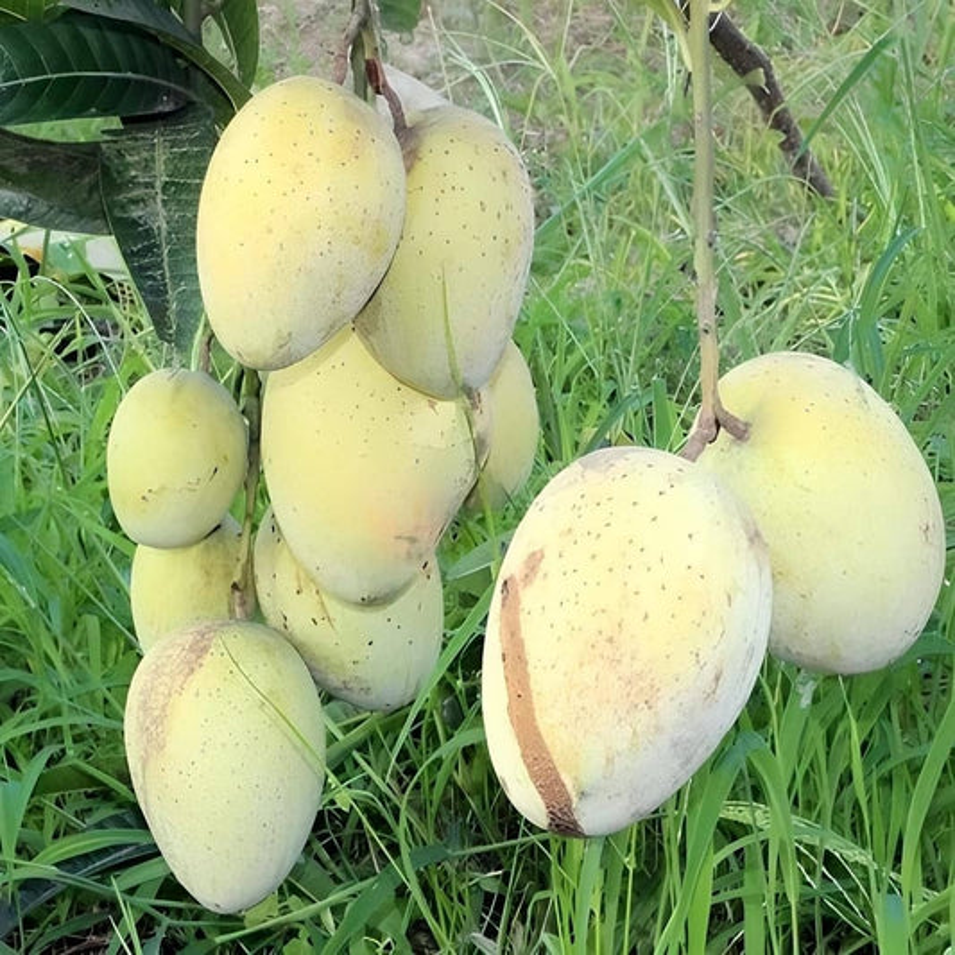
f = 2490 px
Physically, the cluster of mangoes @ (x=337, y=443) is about 30 cm in length.
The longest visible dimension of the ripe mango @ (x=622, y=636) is 11 cm.
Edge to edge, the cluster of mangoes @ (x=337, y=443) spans 15 cm.
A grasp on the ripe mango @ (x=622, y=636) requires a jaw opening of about 8 cm.
